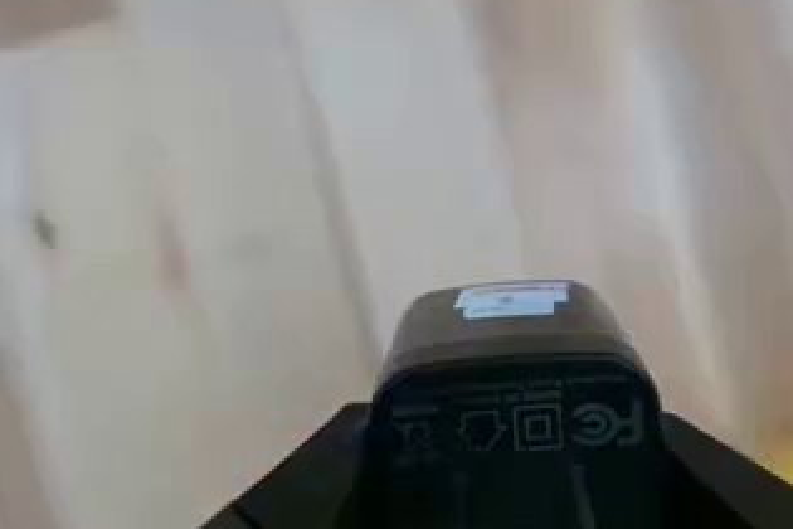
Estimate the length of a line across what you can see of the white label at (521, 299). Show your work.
Actual size: about 1.5 cm
Opposite edges: (456, 302), (567, 298)
Size in pixels = sqrt((567 - 456)^2 + (302 - 298)^2) = 111 px
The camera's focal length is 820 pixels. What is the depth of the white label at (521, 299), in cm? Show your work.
Depth = focal length * actual size / size in pixels = 820 * 1.5 / 111 = 11.1 cm
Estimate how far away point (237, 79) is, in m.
0.21
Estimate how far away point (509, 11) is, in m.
0.22
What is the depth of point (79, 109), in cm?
21.5
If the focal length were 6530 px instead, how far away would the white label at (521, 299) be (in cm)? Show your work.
Depth = focal length * actual size / size in pixels = 6530 * 1.5 / 111 = 88.2 cm
